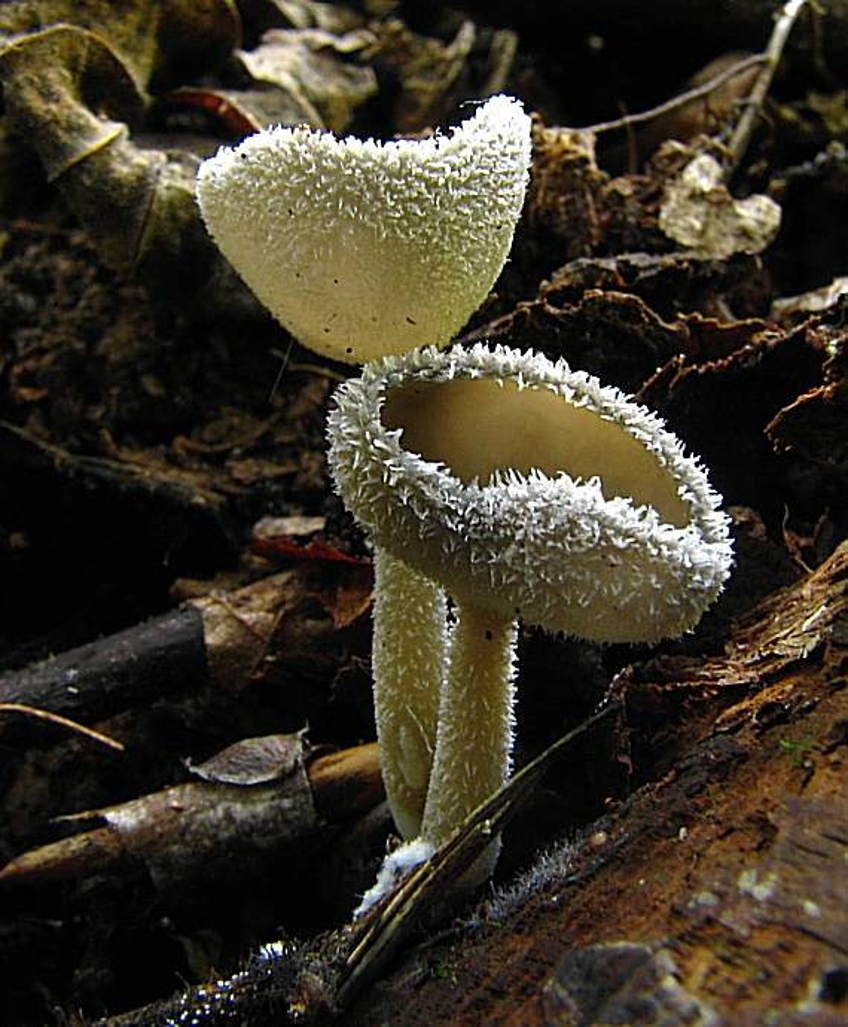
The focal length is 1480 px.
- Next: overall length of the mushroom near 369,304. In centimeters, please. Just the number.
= 4.2
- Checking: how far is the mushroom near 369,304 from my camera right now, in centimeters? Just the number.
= 9.2
